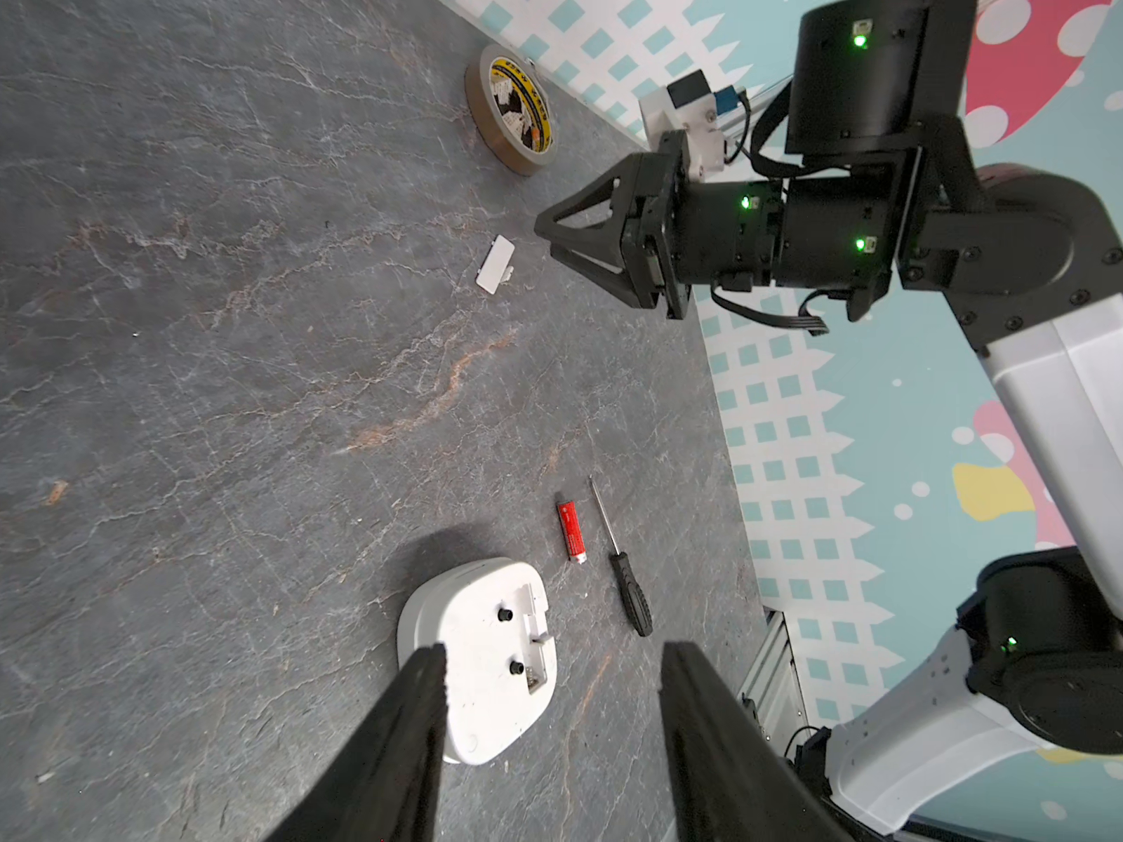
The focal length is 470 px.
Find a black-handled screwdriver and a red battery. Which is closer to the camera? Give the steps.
Black-handled screwdriver: pixel (632, 594), depth ≈ 42.8 cm
Red battery: pixel (566, 506), depth ≈ 38.4 cm
Depths: 38.4 < 42.8
Answer: red battery
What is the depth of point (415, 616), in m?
0.255
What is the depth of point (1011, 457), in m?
0.588
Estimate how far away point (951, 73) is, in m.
0.204
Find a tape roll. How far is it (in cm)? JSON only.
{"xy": [510, 109], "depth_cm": 43.0}
